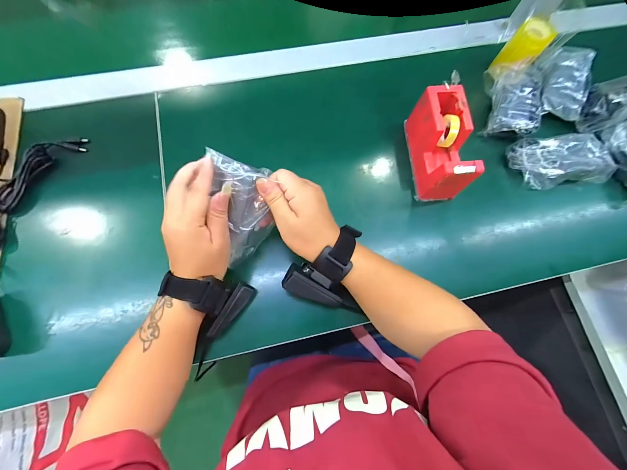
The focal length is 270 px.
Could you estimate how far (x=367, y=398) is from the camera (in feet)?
0.87

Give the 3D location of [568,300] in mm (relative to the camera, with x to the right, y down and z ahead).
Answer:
(428, 110, 451)

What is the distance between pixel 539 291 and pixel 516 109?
344 millimetres

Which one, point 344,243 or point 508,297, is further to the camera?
point 508,297

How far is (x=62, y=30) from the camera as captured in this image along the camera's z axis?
0.68 meters

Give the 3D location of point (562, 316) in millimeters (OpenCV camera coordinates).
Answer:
(433, 142, 467)

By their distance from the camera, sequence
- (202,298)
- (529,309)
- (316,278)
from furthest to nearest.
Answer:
(529,309) > (316,278) > (202,298)

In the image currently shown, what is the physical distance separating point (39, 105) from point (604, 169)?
834 mm

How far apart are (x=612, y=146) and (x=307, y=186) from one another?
486 millimetres

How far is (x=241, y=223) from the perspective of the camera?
27.5cm

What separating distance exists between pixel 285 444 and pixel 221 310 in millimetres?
145

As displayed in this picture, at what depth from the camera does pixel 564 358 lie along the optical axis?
0.48 meters

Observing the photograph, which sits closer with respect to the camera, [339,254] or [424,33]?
[339,254]

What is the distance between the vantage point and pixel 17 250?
344 millimetres

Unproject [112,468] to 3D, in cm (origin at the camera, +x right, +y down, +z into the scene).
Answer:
(-16.6, 19.3, 22.1)

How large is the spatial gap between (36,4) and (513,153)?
1.05 meters

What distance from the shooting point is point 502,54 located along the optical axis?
426mm

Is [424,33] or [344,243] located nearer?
[344,243]

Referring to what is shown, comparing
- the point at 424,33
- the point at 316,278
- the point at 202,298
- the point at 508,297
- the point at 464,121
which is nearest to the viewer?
the point at 202,298

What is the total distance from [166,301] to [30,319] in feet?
0.72

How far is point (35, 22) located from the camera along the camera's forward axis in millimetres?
637

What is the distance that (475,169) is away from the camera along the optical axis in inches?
12.51

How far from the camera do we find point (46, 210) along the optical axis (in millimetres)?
367
